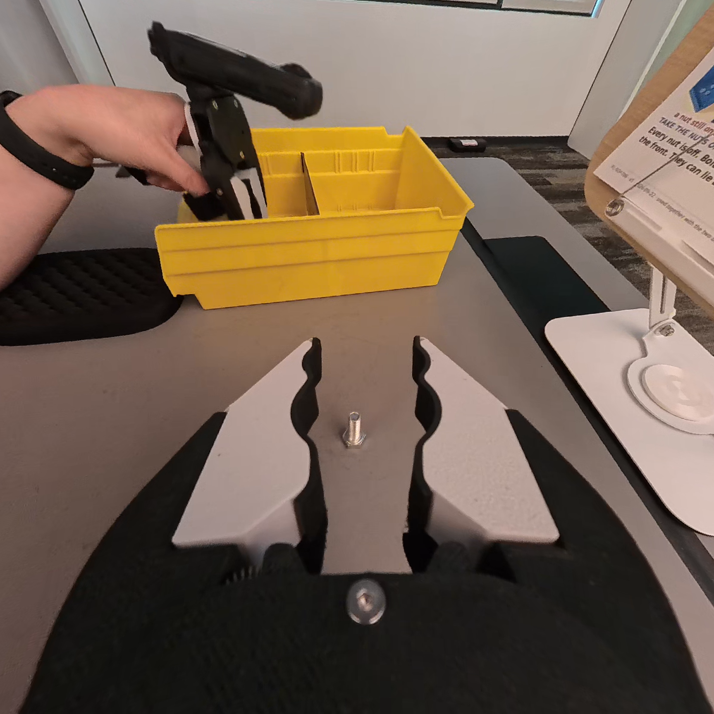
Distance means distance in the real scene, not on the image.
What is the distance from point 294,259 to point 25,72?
260.3 cm

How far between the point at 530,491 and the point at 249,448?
0.065 metres

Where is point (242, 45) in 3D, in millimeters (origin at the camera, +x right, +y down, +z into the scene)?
(-676, -1864, 2112)

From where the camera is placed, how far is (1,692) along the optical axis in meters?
0.177

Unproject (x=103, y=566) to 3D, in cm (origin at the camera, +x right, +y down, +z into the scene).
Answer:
(-4.4, 3.7, 5.9)

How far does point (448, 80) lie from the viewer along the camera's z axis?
2.421 metres

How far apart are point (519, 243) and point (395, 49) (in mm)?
2560

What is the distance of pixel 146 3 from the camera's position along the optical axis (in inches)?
76.25

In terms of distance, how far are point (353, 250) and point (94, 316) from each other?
255 mm

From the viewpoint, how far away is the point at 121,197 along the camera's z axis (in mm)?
509

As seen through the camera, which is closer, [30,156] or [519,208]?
[30,156]

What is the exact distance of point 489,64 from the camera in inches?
94.35

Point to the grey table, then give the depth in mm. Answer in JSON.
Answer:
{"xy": [82, 423], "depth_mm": 278}

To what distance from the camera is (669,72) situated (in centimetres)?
23.9

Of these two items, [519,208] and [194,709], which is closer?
[194,709]

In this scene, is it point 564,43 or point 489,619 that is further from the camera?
point 564,43

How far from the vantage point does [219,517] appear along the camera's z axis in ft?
0.217

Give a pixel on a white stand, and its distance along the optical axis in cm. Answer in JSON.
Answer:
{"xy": [662, 423], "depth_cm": 28.3}

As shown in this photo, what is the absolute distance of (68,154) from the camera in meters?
0.300
